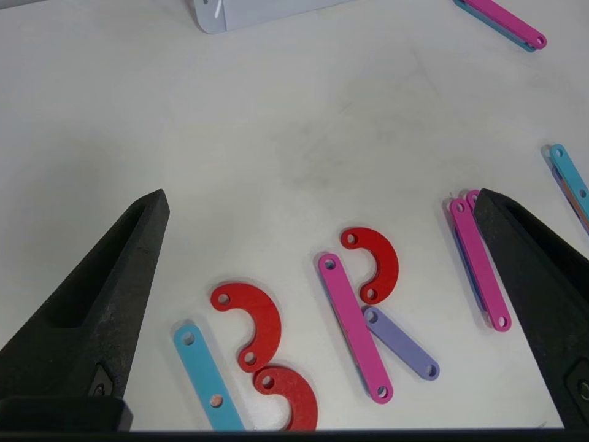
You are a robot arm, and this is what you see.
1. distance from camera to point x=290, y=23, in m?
That's 0.387 metres.
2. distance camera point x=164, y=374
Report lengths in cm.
29.5 centimetres.
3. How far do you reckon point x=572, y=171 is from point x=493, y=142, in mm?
94 millimetres or so.
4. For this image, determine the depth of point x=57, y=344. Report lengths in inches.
Approximately 2.8 inches.
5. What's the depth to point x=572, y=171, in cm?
Roughly 42.4 centimetres from the viewpoint.
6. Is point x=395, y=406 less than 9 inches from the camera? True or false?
false
